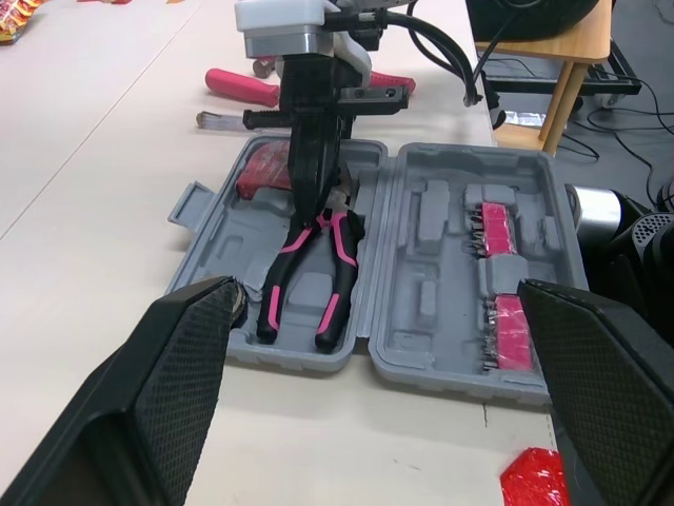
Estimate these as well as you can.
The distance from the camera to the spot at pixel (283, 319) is 246mm.
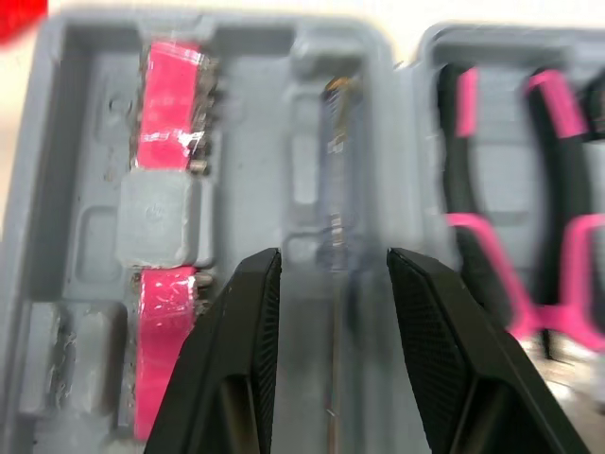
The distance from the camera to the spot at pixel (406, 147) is 123mm.
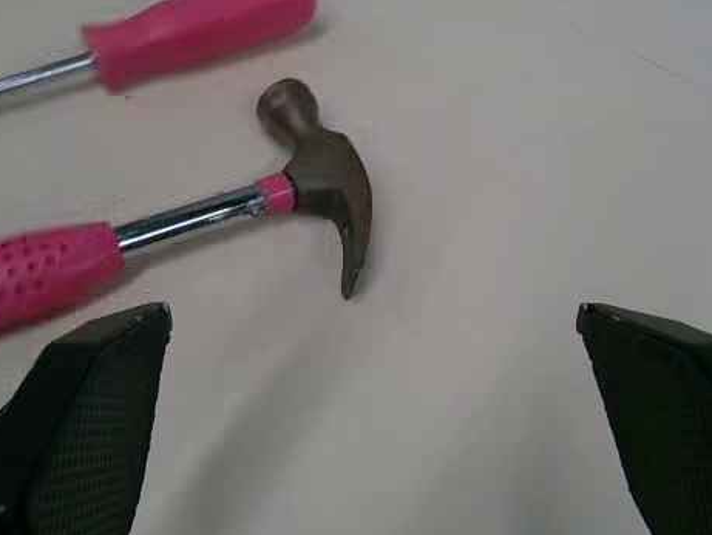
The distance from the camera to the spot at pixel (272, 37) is 225mm.
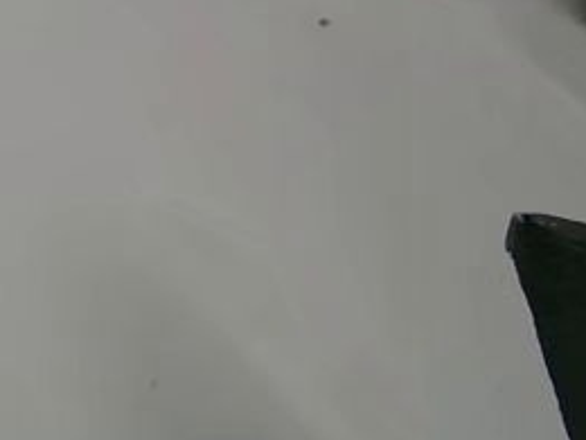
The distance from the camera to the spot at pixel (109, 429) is 159mm.
